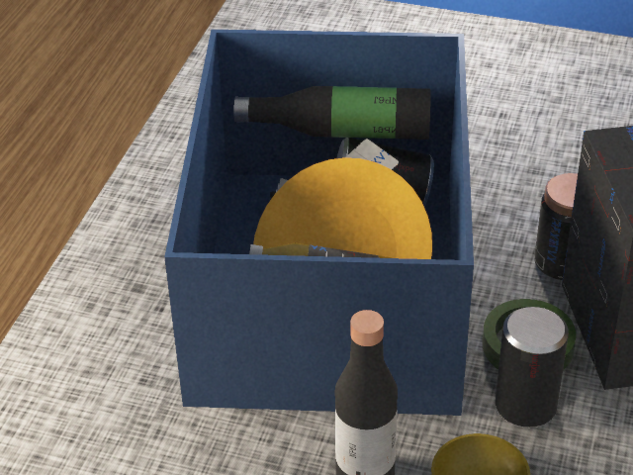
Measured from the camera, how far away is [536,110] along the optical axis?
1.863 metres

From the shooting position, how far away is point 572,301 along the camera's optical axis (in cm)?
157.1

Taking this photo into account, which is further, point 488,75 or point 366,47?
point 488,75

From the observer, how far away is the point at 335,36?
1.616m

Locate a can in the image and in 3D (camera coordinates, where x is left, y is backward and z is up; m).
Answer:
[530, 366], at (-0.216, -1.380, -0.130)

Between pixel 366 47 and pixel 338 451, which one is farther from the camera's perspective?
pixel 366 47

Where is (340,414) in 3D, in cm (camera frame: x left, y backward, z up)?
(-2.3, -130.6, -16.9)

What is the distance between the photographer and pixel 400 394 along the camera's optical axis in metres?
1.445

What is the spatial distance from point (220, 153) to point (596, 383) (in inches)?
21.14

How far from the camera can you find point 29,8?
3.523 meters

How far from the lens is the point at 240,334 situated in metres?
1.398

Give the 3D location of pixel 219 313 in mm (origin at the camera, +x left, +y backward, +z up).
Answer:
(98, -1378, -76)

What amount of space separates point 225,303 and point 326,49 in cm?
40.4

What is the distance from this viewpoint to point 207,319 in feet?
4.544

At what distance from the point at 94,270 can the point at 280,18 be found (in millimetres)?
586

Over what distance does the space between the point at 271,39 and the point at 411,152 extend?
0.215 m

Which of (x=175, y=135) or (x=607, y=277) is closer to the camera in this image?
(x=607, y=277)

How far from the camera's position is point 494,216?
5.583 feet
